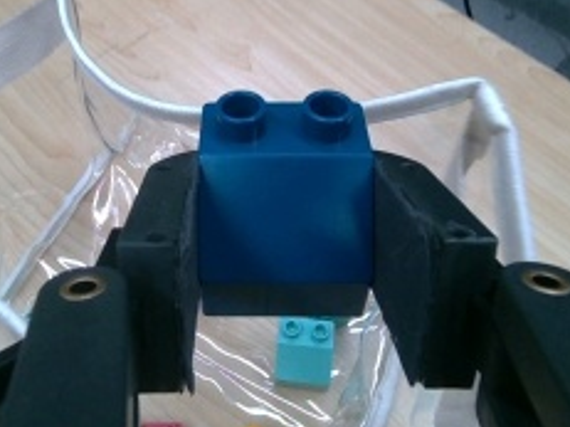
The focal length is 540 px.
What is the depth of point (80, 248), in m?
0.363
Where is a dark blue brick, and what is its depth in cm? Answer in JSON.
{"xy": [285, 193], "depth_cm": 9.8}
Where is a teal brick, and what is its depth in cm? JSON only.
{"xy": [304, 349], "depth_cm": 29.9}
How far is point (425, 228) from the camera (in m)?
0.076
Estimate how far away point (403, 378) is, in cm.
31.5
